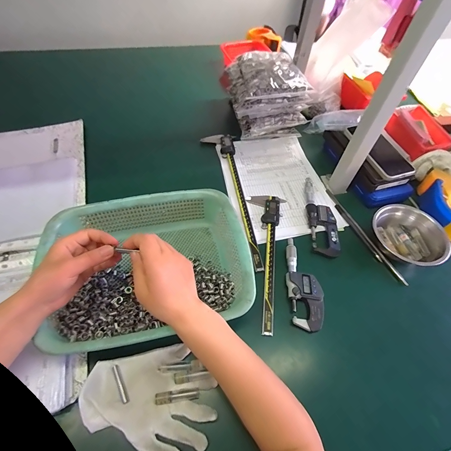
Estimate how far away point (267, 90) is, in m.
0.606
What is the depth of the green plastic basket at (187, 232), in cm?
41.6
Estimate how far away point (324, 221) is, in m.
0.523
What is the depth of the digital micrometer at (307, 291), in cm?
45.1
